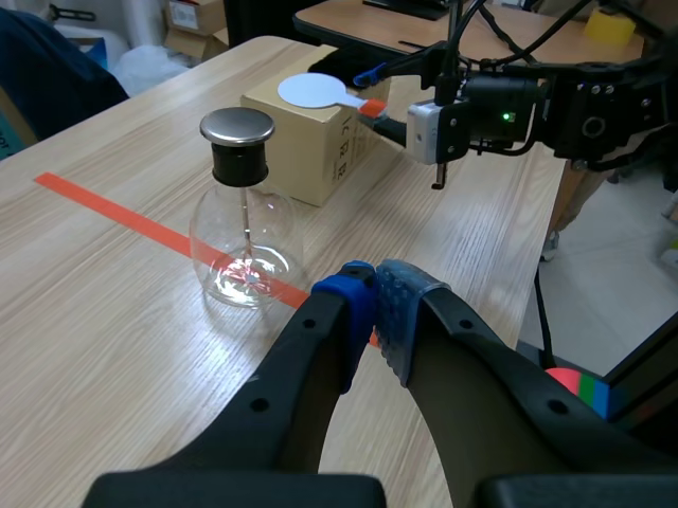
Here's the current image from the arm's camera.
> is the camera less than 0.2 metres away from point (466, 101)
(A) No
(B) Yes
A
> Which one's further back, point (632, 307) or point (164, 75)?
(A) point (164, 75)
(B) point (632, 307)
A
> What's the camera depth reading for point (549, 308)?
(A) 2.35 metres
(B) 1.41 metres
(C) 0.85 metres
(D) 0.51 metres
B
> how far away is point (47, 86) from the camera in this shot
(A) 1.84 metres
(B) 1.00 metres
(C) 0.55 metres
C
> how far away is point (606, 205) from the camera in this shot
(A) 1.83 metres
(B) 0.85 metres
A
> Camera-to-point (139, 72) range?
(A) 2.01 metres
(B) 1.24 metres
A
